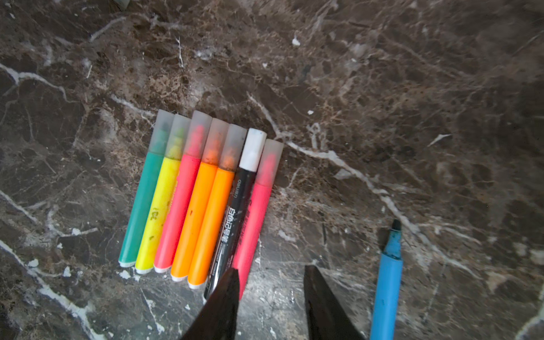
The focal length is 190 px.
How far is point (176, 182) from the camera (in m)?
0.166
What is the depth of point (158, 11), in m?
0.174
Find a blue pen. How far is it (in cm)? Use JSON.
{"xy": [384, 296], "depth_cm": 14.4}
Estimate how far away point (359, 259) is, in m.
0.158
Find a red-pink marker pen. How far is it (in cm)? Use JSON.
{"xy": [254, 220], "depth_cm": 15.6}
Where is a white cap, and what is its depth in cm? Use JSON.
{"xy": [255, 138], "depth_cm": 15.3}
